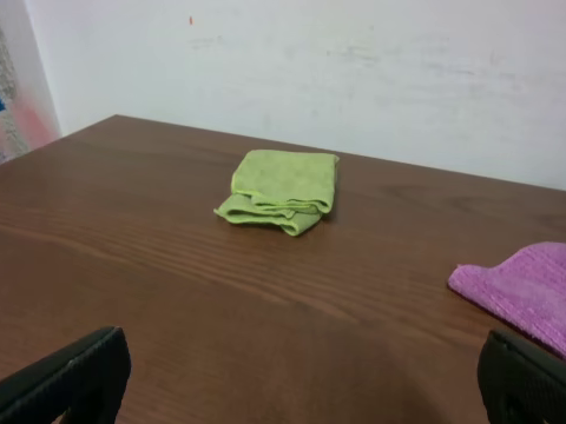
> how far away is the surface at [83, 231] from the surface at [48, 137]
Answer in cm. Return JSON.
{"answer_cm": 54}
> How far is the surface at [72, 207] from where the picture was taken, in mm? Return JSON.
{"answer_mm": 459}
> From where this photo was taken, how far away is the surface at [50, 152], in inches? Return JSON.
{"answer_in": 23}
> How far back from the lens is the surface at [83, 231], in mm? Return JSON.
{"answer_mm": 421}
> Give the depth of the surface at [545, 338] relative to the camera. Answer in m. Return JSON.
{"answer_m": 0.31}
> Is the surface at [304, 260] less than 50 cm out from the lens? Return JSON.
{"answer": true}
